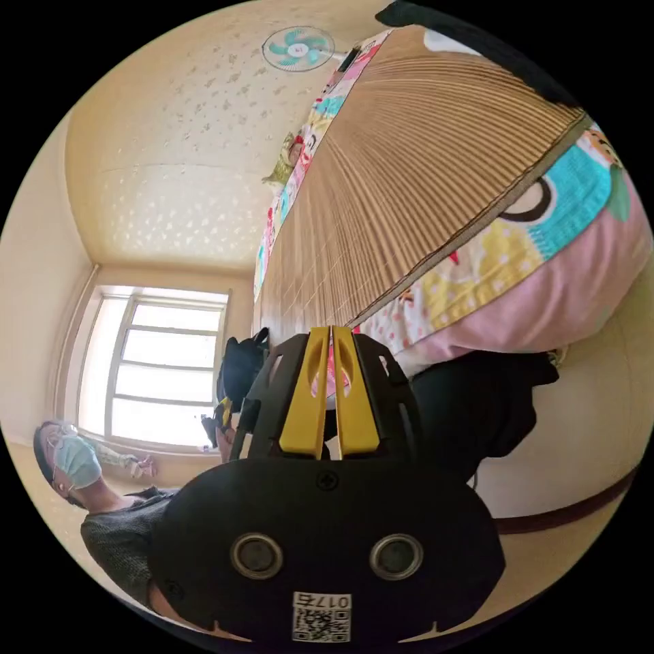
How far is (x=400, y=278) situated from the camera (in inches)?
8.02

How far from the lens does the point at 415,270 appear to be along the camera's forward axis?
0.616 feet
